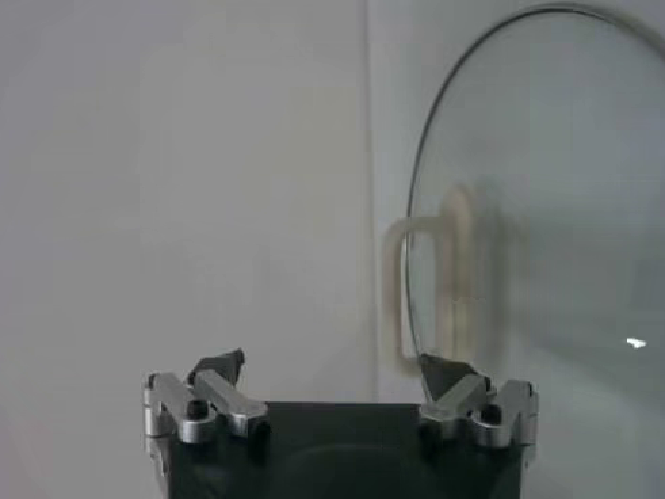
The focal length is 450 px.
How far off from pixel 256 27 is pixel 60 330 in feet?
1.240

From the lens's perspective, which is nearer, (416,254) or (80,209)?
(416,254)

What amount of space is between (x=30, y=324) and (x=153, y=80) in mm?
285

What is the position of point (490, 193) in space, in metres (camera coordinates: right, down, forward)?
(0.087, -0.031, 0.250)

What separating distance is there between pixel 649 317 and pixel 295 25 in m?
0.429

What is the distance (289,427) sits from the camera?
0.497 feet

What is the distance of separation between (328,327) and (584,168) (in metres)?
0.361

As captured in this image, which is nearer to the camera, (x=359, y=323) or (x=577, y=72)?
(x=577, y=72)

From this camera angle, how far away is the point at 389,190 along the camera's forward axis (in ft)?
1.419

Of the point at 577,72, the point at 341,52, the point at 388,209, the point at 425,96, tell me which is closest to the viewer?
the point at 577,72

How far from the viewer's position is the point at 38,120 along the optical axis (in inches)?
17.06

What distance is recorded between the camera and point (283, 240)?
0.487 meters

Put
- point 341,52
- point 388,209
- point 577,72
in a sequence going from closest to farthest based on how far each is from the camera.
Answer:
point 577,72 < point 388,209 < point 341,52

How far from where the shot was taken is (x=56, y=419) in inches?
18.32

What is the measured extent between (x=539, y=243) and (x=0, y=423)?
546mm

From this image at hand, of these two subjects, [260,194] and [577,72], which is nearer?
[577,72]

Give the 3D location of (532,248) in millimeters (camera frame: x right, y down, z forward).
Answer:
(96, 0, 216)

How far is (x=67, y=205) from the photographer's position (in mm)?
446

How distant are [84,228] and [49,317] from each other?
102 mm

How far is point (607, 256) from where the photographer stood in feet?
0.565

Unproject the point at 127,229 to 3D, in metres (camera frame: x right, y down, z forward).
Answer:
(-0.215, -0.021, 0.458)

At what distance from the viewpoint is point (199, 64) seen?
17.86 inches

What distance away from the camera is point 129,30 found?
0.439 m
